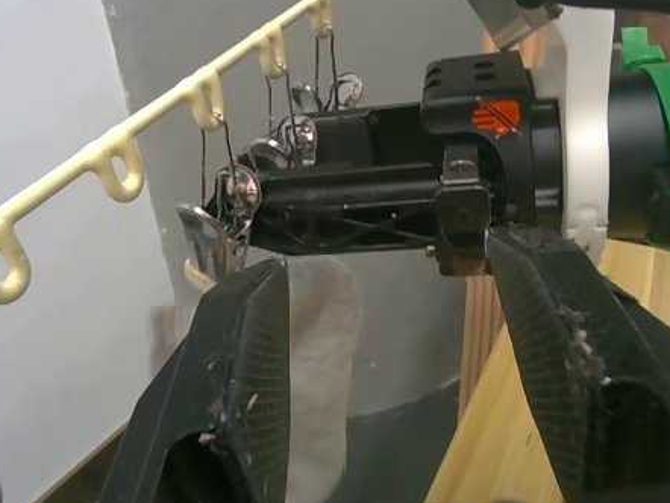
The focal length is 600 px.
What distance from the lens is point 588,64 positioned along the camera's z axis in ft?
0.44

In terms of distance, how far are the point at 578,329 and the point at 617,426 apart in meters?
0.01

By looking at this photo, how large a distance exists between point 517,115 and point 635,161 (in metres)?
0.03

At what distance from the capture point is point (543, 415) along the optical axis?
79 millimetres

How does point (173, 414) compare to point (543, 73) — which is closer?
point (173, 414)

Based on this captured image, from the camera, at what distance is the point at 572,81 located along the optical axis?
0.14 m

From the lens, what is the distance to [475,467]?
0.38 metres

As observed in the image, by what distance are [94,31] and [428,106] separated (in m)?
0.87

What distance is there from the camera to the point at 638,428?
0.218 feet

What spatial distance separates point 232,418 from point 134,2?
2.943ft

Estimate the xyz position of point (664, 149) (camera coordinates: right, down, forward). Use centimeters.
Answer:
(7.9, -2.4, 13.9)

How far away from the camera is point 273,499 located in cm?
7.6

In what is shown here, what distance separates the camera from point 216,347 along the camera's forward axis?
0.07 meters

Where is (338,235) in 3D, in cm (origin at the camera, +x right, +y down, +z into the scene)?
(0.1, -0.4, 15.0)

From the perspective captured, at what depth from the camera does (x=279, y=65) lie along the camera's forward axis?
0.614 ft

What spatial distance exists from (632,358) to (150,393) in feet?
0.18

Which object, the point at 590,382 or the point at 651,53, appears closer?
the point at 590,382

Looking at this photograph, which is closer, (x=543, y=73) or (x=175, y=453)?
(x=175, y=453)

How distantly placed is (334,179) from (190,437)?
3.64 inches

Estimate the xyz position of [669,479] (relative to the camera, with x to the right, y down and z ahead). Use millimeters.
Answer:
(36, 25, 64)

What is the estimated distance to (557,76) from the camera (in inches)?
5.49
